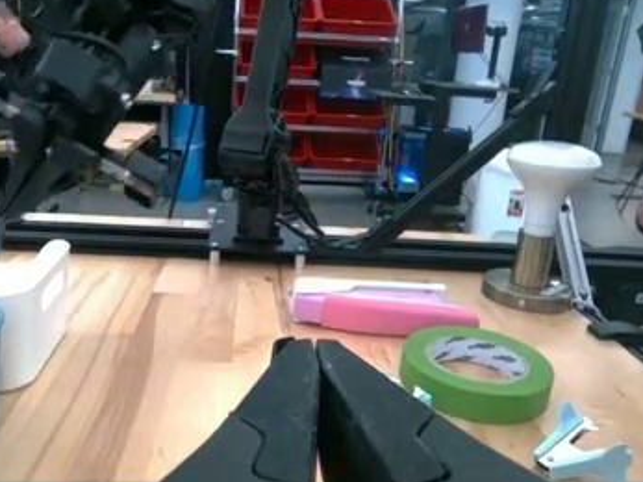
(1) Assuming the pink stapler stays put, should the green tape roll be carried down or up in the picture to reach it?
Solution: up
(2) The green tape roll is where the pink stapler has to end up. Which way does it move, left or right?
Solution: right
